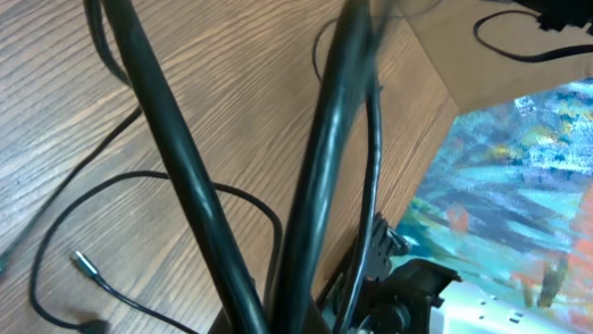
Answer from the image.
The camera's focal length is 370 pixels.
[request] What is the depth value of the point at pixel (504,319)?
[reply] Estimated at 35.0 cm.
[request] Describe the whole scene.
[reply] Two long black gripper fingers reach over a wood-grain surface with thin black cables lying loosely across it. On the right is a colourful, painted-looking surface, mostly blue with patches of orange, next to a plain tan area. A black mechanical-looking part and a white object sit near the bottom right.
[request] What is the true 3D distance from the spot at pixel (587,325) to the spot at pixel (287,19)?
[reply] It's about 118.7 cm.
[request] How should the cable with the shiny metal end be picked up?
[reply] Grip it gently near the connector, keeping it clear of the other cables and avoiding bending the metal tip.
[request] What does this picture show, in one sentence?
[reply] It shows a close view past two black gripper fingers of loose black cables on a wood-grain surface, with a colourful painted-looking area to the right.
